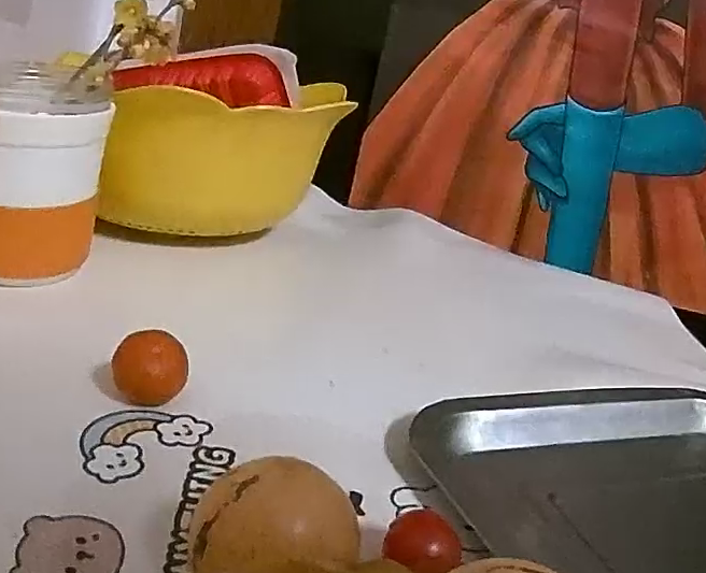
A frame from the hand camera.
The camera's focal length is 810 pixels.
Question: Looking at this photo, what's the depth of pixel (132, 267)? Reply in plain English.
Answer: Roughly 17.5 in from the viewpoint.

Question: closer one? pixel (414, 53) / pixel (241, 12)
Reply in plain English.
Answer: That would be pixel (241, 12).

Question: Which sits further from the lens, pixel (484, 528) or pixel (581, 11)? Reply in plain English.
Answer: I think pixel (581, 11).

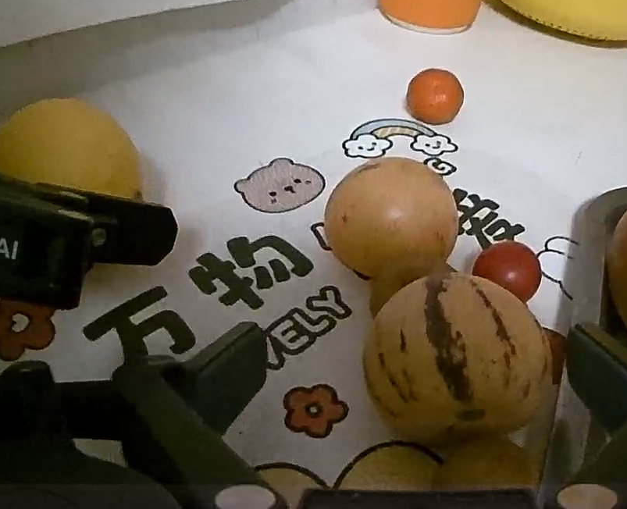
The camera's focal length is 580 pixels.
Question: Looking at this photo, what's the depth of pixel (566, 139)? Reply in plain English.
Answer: Roughly 11.9 in from the viewpoint.

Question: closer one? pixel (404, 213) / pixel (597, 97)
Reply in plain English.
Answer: That would be pixel (404, 213).

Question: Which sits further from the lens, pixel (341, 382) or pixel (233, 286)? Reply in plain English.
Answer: I think pixel (233, 286).

